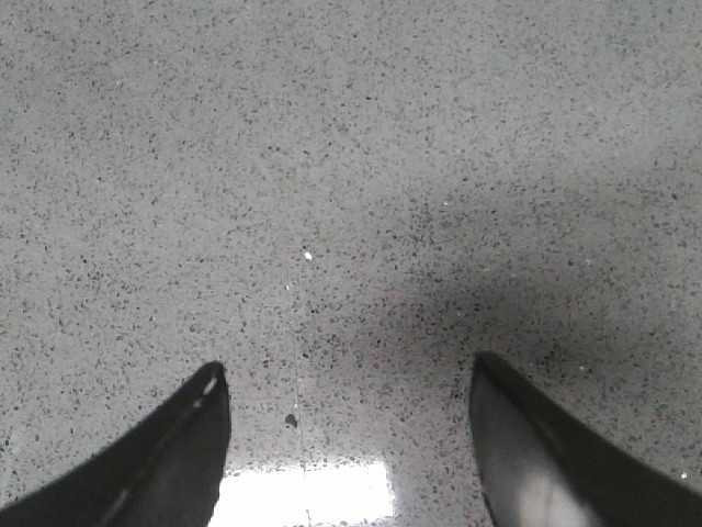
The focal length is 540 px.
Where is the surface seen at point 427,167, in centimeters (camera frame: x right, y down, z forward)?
(4.6, -4.8, 31.1)

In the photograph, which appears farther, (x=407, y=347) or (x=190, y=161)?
(x=190, y=161)

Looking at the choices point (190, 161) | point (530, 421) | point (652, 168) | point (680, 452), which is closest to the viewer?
point (530, 421)

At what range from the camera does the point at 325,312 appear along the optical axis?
0.981 feet

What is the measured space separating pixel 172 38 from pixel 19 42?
105mm

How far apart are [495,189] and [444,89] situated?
0.068 m

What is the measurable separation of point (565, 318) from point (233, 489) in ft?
0.641

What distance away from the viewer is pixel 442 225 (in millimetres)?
303

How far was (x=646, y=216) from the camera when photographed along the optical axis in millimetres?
292

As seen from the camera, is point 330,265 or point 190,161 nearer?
point 330,265

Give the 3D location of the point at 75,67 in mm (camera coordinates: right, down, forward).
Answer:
(-174, -117, 349)

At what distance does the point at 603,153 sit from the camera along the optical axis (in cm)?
30.2

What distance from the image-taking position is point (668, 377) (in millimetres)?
274

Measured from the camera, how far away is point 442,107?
1.044ft

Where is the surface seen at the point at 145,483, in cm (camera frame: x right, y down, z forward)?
(-2.6, 3.0, 7.1)

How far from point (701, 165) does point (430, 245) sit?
152 millimetres

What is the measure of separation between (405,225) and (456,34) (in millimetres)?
123

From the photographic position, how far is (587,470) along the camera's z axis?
72 mm

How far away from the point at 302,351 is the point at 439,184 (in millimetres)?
121

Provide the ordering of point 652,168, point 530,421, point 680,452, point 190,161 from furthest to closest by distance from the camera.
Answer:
point 190,161, point 652,168, point 680,452, point 530,421

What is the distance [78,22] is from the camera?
1.170 ft

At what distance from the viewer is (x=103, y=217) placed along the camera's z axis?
0.324 metres

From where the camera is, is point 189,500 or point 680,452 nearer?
point 189,500
